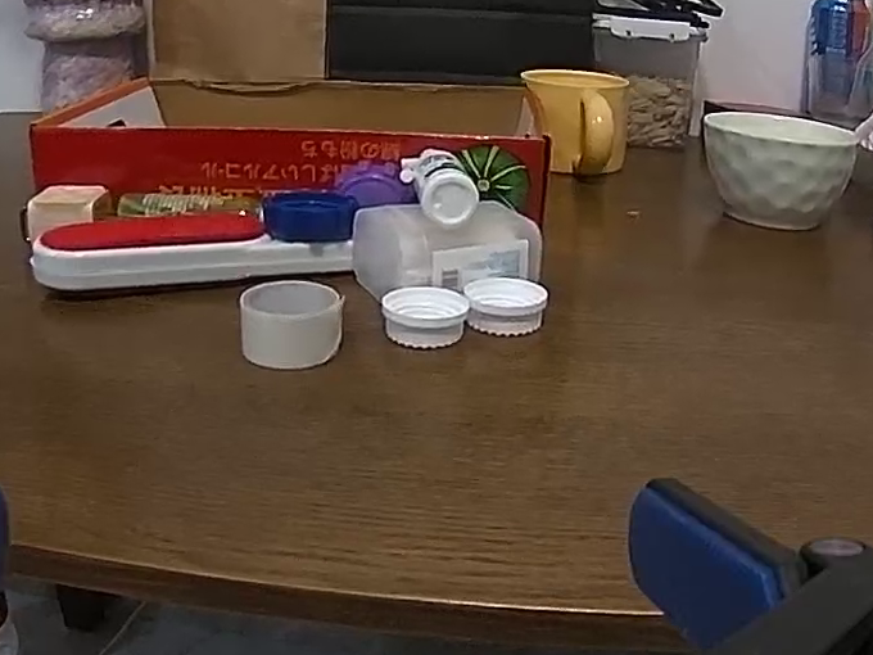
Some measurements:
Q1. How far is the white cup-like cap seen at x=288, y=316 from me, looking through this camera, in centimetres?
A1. 41.7 cm.

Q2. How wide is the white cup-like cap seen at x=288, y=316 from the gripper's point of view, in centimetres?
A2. 4.4 cm.

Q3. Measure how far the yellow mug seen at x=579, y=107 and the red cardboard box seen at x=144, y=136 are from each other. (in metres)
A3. 0.362 m.

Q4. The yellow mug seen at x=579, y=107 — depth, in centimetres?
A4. 75.1 cm.

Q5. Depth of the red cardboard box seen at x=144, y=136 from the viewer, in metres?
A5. 0.586 m.

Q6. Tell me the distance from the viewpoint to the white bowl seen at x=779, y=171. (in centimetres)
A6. 60.1 cm.

